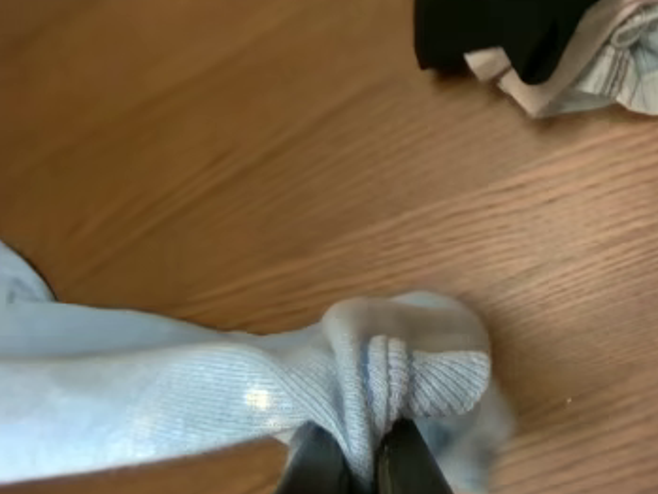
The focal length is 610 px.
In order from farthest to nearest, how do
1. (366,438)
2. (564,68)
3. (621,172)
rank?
1. (621,172)
2. (564,68)
3. (366,438)

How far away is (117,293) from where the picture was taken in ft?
1.978

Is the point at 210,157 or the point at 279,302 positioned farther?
the point at 210,157

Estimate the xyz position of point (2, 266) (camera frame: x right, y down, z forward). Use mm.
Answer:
(-350, 20, 676)

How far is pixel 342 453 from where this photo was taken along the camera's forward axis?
0.078 m

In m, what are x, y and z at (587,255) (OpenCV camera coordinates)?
(0.181, 0.006, 0.419)

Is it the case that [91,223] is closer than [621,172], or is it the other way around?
[621,172]

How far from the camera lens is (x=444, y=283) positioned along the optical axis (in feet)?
1.515

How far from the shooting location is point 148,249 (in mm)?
594

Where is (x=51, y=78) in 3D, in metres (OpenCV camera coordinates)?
(-0.310, -0.190, 0.692)

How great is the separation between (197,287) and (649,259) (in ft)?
1.224

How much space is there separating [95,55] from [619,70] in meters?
0.533

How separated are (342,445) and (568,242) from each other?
1.265ft

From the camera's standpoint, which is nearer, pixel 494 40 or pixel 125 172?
pixel 494 40

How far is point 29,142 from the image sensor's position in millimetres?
691

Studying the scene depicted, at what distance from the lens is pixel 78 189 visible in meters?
0.648

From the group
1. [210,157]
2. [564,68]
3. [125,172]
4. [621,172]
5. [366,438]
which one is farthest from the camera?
[125,172]

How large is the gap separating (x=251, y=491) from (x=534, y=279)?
283 millimetres

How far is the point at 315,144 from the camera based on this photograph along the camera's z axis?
529 millimetres

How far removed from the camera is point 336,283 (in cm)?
50.2

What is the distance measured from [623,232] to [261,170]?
0.304 m

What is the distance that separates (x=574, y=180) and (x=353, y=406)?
1.279 ft

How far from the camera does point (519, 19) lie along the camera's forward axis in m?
0.364
